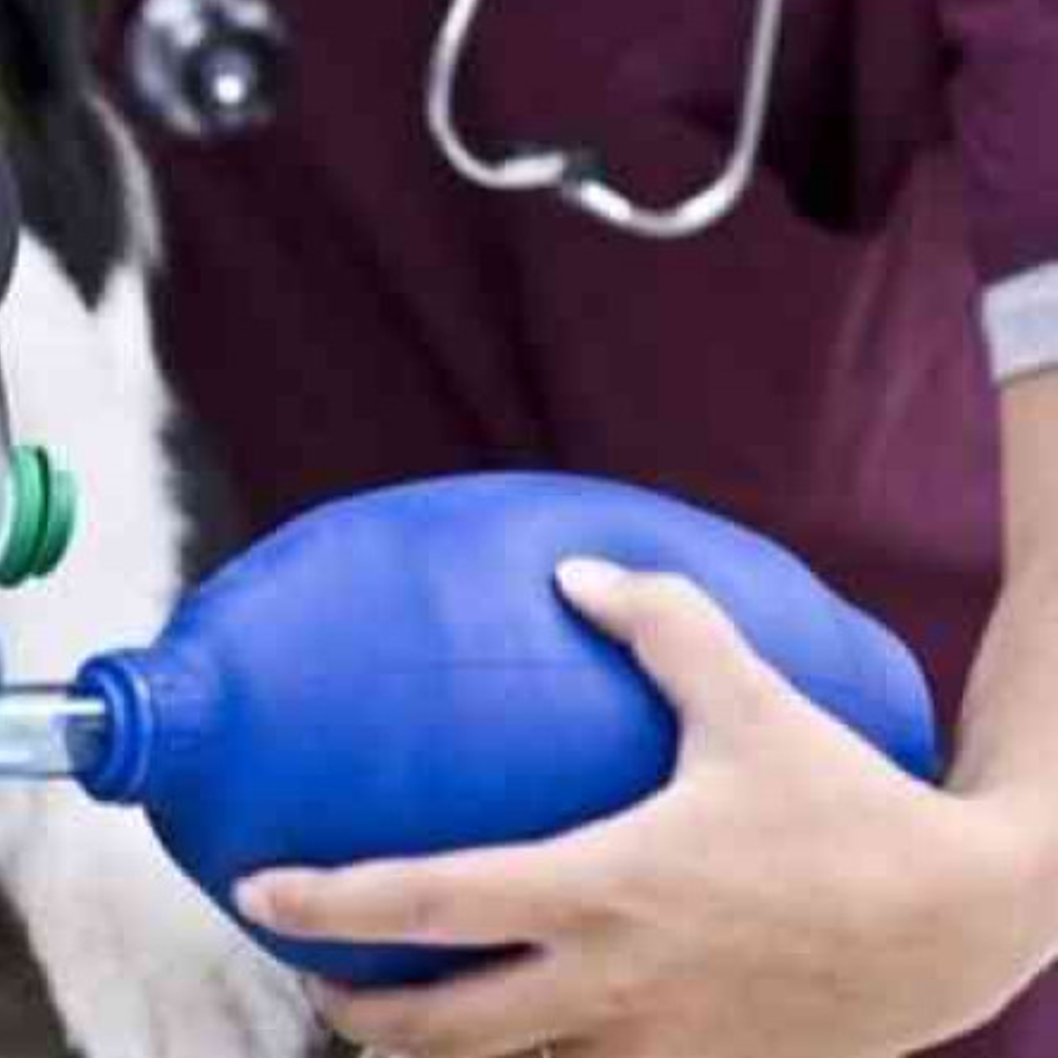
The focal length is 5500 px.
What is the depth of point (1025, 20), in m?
1.47
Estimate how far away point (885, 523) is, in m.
1.70
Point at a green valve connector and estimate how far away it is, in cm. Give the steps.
Pixel: (36, 518)
Edge pixels: (25, 582), (51, 456)
Apparent span = √((51 − 25)² + (582 − 456)²) = 129 px
True span ≈ 2.9 cm
Distance from the camera = focal length × true span / apparent span = 5500 × 2.9 / 129 = 123.6 cm
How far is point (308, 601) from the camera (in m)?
1.21
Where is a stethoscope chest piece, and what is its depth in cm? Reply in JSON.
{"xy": [208, 53], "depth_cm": 166.0}
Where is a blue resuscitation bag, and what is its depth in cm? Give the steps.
Pixel: (449, 682)
Edge pixels: (84, 768), (870, 618)
Apparent span = √((870 − 84)² + (768 − 618)²) = 800 px
True span ≈ 17.6 cm
Distance from the camera = focal length × true span / apparent span = 5500 × 17.6 / 800 = 121.0 cm
